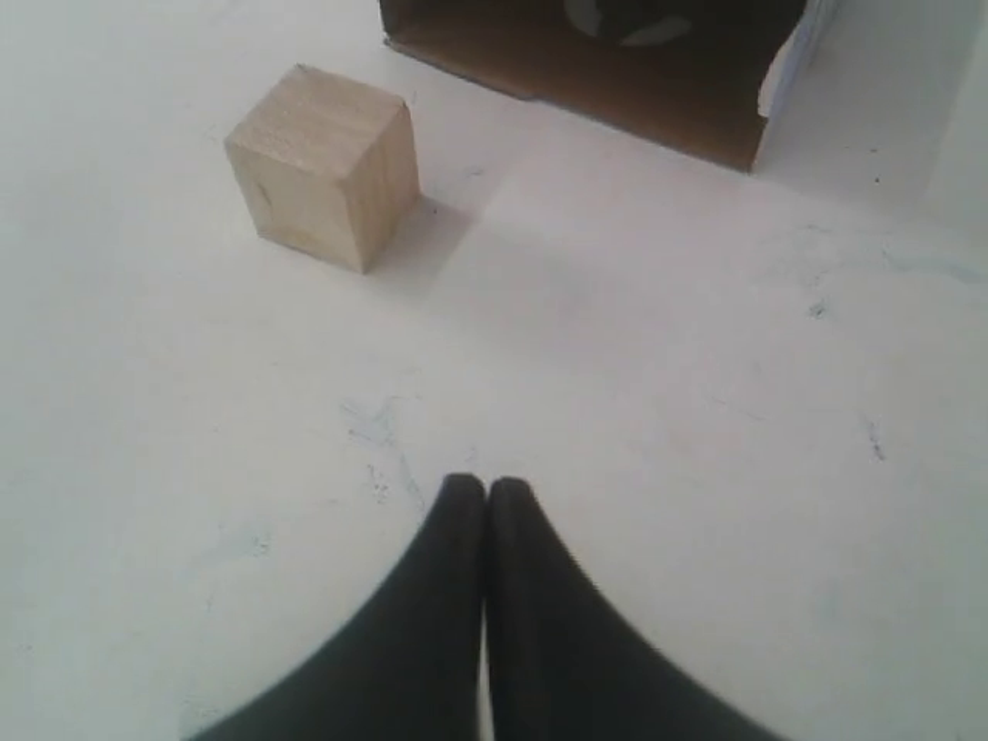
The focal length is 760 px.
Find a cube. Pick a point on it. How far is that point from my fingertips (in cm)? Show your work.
Where the fingertips would meet: at (489, 541), depth ≈ 12.0 cm
Cube: at (324, 165), depth ≈ 34.8 cm
Ahead = object depth - fingertip depth = 34.8 - 12.0 = 22.8 cm
Right of the fingertips ≈ -7.6 cm
Down from the fingertips ≈ -11.1 cm
Distance = sqrt(ahead^2 + right^2 + down^2) = sqrt(22.8^2 + (-7.6)^2 + (-11.1)^2) = 26.5 cm
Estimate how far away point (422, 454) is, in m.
0.332
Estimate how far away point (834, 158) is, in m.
0.426
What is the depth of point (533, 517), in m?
0.103
